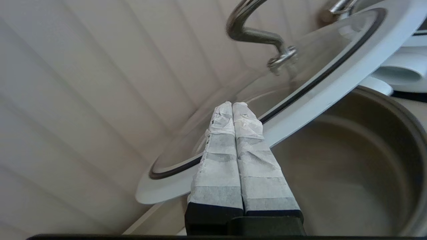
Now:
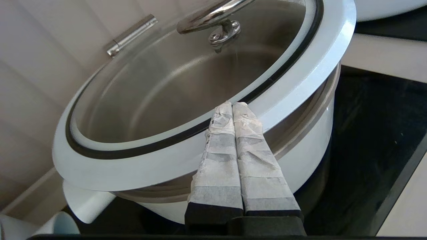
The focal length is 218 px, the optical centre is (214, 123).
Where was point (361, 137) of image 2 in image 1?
out of view
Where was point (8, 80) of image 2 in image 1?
[118, 146]
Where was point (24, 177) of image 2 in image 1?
[114, 223]
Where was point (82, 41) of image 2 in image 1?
[171, 110]
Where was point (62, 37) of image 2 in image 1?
[158, 109]
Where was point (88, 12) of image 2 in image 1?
[179, 89]
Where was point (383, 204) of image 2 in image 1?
out of view
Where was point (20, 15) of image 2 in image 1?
[135, 99]
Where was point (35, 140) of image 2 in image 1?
[127, 192]
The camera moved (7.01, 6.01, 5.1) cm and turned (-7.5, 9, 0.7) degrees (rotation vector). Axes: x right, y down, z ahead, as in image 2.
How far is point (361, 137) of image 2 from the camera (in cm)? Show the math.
Match in image 1: out of view, so can't triangulate
Depth ≈ 27.0 cm
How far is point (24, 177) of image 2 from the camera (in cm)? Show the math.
Match in image 1: (114, 223)
Lens distortion: small
With the camera's turn undone = (114, 223) rotated by (7.5, -9, -0.7) degrees = (77, 199)
Parallax in x = 77 − 24 = 53 px
Pixels from centre = 77 − 214 = -137 px
Depth = (focal length × move right − pixels from centre × move ahead) ÷ parallax = (218 × 7.01 − (-137) × 5.1) ÷ 53 = (1528.18 − (-698.7)) ÷ 53 = 2226.88 ÷ 53 = 42.0 cm
